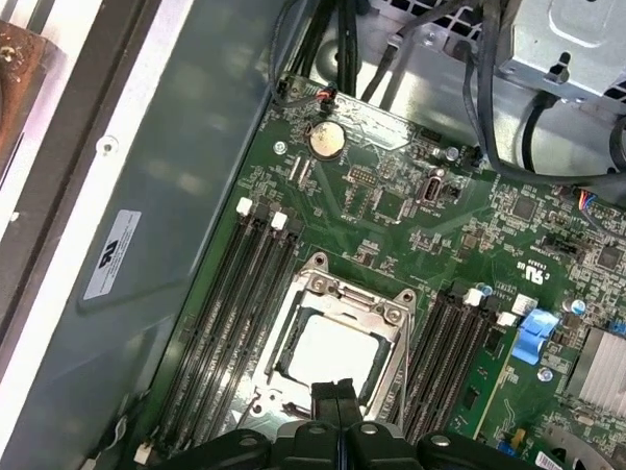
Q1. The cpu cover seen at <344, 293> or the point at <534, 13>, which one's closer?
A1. The point at <534, 13> is nearer the lens.

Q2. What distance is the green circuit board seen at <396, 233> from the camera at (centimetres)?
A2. It's roughly 24.2 centimetres from the lens.

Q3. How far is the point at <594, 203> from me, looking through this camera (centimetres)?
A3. The camera is 24.4 centimetres from the point at <594, 203>.

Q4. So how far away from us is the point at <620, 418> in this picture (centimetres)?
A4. The camera is 24.0 centimetres from the point at <620, 418>.

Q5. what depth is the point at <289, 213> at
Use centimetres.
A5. The point at <289, 213> sits about 24.1 centimetres away.

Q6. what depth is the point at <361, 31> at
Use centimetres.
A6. It's about 26.2 centimetres away.

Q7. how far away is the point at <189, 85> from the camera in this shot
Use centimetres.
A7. I'd estimate 13.7 centimetres.

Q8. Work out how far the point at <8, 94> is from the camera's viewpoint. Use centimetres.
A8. The depth is 25.7 centimetres.

